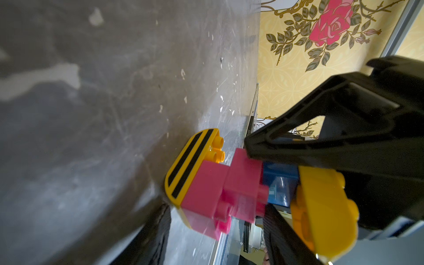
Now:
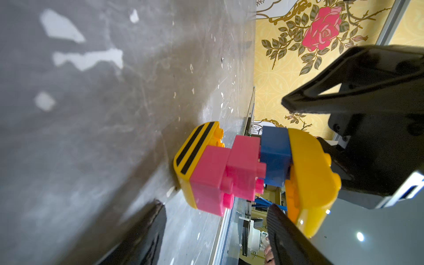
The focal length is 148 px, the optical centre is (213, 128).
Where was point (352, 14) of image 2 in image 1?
[365, 5]
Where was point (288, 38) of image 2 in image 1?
[294, 32]
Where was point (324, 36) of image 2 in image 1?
[333, 29]
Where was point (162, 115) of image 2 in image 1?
[143, 135]
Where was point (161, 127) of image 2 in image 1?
[143, 149]
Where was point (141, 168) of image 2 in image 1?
[115, 203]
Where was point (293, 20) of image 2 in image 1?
[300, 12]
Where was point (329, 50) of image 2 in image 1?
[338, 44]
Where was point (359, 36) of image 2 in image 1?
[372, 29]
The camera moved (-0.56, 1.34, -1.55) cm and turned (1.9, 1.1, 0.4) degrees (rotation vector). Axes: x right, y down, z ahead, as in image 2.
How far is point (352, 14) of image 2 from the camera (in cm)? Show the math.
In image 1: (365, 5)
Lens distortion: small, but non-square pixels can throw off triangulation
Depth by eye: about 47.8 cm
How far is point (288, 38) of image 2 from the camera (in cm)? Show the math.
In image 1: (294, 32)
Lens distortion: small, but non-square pixels can throw off triangulation
Depth by eye: about 55.5 cm
